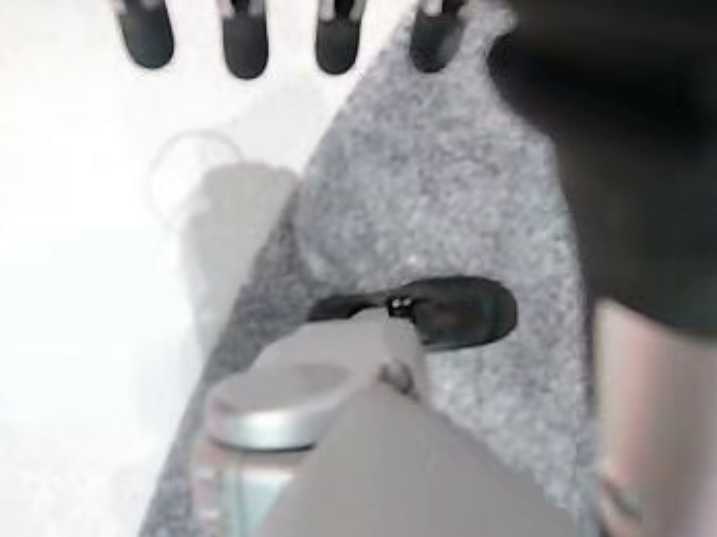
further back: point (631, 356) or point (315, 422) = point (315, 422)
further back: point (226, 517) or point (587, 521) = point (587, 521)
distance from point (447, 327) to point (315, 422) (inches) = 15.3
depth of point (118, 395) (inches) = 26.3
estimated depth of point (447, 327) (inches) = 24.4
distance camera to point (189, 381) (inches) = 26.2
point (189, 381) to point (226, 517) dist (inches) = 17.4
